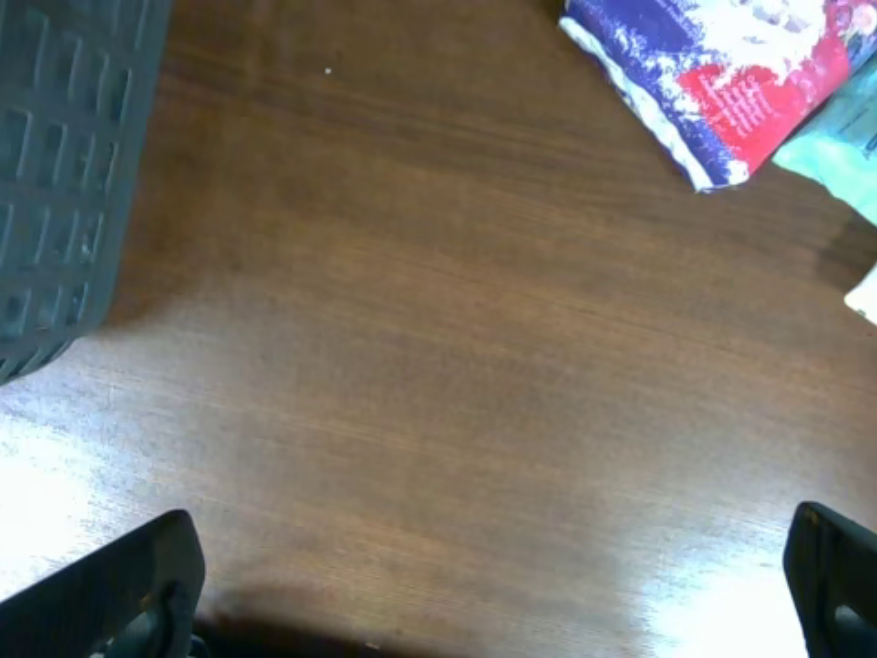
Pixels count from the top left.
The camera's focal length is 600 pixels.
For this image, determine the depth of the dark grey slatted basket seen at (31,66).
Options: 23 cm | 11 cm
Answer: 23 cm
Work out how much the end effector should move sideways and vertically to point at the dark grey slatted basket.
Options: left by 18 cm, down by 6 cm | right by 18 cm, down by 6 cm | right by 18 cm, up by 6 cm | left by 18 cm, up by 6 cm
Answer: left by 18 cm, up by 6 cm
